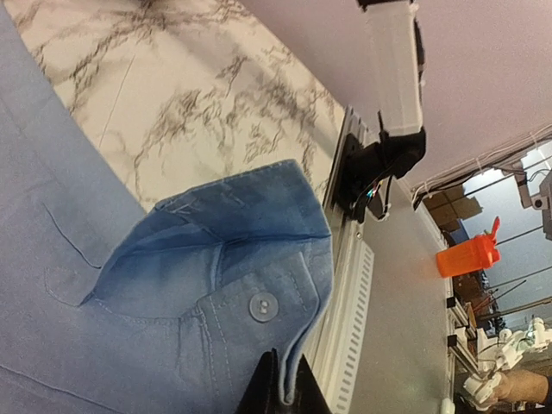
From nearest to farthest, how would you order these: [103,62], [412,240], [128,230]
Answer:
[128,230] < [103,62] < [412,240]

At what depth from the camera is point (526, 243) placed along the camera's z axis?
240.8 cm

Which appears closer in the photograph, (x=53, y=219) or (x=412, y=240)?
(x=53, y=219)

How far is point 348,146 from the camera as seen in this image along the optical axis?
509 millimetres

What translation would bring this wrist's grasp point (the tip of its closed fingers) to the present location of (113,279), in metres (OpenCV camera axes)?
(-0.110, -0.010, 0.072)

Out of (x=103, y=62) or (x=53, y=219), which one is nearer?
(x=53, y=219)

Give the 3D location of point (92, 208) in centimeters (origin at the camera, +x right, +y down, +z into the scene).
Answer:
(-13.8, -0.3, 18.2)

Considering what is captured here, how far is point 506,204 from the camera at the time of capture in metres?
2.276

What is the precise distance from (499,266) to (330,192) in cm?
349.2

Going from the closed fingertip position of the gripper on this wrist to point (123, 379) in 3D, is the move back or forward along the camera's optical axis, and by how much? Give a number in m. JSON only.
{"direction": "forward", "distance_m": 0.052}

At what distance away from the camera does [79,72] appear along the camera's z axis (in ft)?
0.663

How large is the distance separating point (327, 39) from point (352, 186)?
0.324m

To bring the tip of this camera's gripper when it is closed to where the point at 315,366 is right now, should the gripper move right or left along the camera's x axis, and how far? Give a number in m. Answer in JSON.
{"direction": "right", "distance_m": 0.034}

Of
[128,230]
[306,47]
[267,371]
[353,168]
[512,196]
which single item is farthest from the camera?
[512,196]

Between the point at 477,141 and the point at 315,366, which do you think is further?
the point at 477,141

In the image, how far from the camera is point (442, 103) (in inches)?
21.29

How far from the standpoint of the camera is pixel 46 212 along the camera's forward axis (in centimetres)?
15.5

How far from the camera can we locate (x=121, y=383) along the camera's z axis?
142 mm

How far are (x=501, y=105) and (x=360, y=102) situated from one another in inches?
13.13

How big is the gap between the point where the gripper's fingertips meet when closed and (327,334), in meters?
0.232

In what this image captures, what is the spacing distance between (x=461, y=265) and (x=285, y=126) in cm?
58.0

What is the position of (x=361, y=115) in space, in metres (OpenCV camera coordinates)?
(0.184, -0.224, 0.625)

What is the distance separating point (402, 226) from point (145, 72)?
53.7 centimetres

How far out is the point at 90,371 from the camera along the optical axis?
0.441 ft

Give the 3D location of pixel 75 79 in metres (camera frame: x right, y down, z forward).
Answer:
(-0.185, -0.119, 0.197)

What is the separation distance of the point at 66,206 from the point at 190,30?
0.296 metres

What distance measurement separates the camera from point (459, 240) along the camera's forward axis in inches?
109.81
